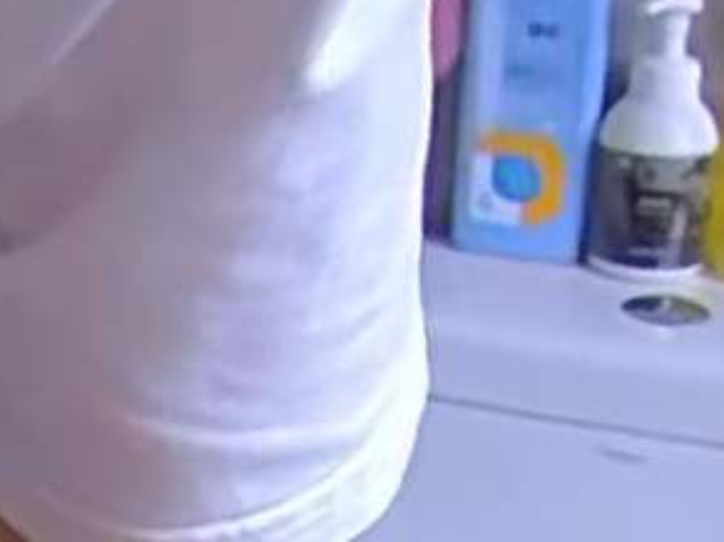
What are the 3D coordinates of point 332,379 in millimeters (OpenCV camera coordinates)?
(-5, 18, 319)

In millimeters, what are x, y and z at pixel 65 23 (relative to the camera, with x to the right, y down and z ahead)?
(-42, -35, 264)

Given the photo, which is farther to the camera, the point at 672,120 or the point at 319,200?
the point at 672,120

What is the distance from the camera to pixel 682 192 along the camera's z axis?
4.254ft

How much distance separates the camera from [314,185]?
0.930ft

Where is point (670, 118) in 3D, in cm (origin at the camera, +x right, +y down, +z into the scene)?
(20.7, -10.3, 129.4)

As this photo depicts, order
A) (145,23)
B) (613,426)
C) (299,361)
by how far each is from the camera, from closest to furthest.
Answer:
(145,23) → (299,361) → (613,426)

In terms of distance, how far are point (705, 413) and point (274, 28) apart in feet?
3.477

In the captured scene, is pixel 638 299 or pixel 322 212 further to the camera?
pixel 638 299

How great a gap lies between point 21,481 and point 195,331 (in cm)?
5.3

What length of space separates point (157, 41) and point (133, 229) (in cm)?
3.2

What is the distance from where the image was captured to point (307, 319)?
30.5cm

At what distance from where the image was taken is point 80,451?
31.3cm

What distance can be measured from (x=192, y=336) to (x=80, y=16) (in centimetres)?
5.9

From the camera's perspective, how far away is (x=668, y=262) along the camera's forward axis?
1305 millimetres

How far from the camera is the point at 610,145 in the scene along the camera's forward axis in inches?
52.26

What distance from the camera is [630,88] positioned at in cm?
131.8

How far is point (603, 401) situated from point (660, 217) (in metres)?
0.132

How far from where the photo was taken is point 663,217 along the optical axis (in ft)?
4.266

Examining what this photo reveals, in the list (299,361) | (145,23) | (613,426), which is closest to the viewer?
(145,23)

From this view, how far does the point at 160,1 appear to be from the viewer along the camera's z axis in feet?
0.891

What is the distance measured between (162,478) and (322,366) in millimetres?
33

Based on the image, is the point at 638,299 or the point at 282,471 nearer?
the point at 282,471
